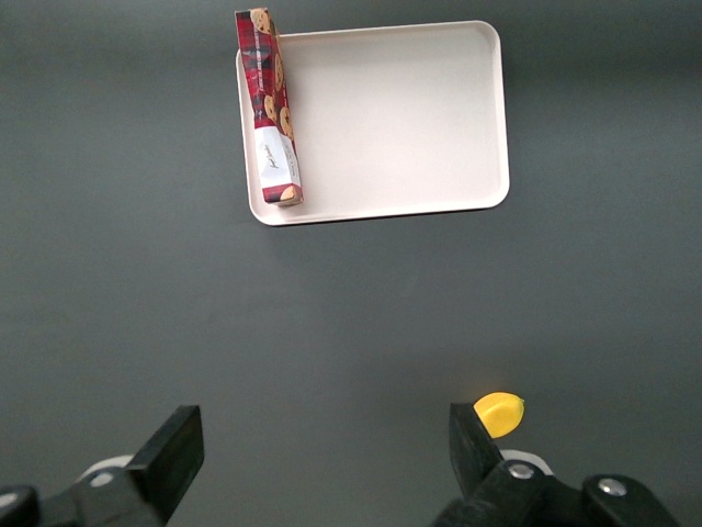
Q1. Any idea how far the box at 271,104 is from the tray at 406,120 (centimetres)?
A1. About 18.9 cm, straight-line.

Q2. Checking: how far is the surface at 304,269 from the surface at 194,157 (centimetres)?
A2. The distance is about 22.3 cm.

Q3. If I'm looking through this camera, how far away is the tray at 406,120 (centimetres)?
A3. The camera is 60.2 cm from the tray at 406,120.

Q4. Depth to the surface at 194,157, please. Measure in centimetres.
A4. The depth is 60.3 cm.

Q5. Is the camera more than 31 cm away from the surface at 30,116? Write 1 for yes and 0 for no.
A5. 1

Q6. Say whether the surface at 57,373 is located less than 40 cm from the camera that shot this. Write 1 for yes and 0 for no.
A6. 0

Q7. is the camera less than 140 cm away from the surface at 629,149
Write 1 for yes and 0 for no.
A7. 1

